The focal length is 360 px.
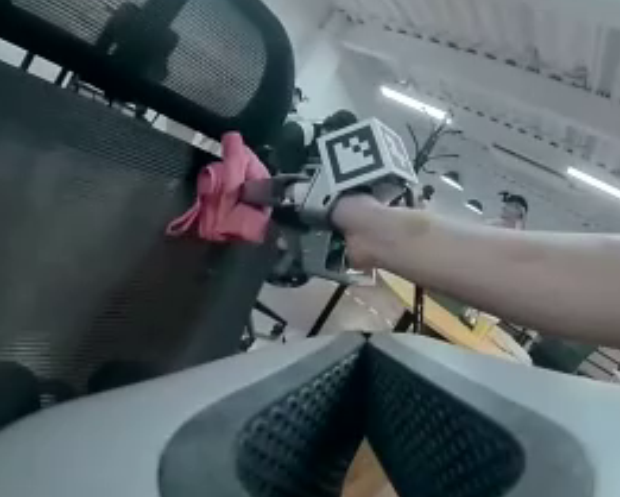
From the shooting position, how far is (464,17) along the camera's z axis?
9.054ft

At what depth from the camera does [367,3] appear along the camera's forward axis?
11.810 ft

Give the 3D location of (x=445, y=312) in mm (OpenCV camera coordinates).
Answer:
(650, 332, 1708)

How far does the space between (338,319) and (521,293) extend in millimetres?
3023

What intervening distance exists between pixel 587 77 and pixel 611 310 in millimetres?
3503

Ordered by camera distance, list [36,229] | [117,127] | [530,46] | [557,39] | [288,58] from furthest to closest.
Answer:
[530,46]
[557,39]
[288,58]
[117,127]
[36,229]

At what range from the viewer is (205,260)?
0.425 m

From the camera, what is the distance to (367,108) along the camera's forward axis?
4581 mm

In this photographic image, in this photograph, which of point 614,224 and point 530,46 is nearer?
point 530,46

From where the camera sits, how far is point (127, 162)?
1.069ft

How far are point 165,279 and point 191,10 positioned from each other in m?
0.279

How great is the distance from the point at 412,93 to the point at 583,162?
2.500 metres

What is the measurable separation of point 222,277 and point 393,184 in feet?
0.778

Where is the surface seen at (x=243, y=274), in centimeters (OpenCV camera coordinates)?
(-8.6, 3.5, 47.7)

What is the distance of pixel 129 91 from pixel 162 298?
8.60 inches

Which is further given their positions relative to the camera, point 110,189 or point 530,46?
point 530,46

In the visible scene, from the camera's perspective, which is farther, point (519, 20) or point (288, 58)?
point (519, 20)

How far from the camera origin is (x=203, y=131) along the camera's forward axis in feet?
1.325

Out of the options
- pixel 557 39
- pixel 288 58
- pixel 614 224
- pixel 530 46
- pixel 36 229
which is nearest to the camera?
pixel 36 229

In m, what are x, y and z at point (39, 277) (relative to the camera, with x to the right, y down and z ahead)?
(-0.230, 0.034, 0.281)

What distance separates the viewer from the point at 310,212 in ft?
1.183

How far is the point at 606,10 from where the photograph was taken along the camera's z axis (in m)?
1.371

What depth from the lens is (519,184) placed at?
14.400 feet
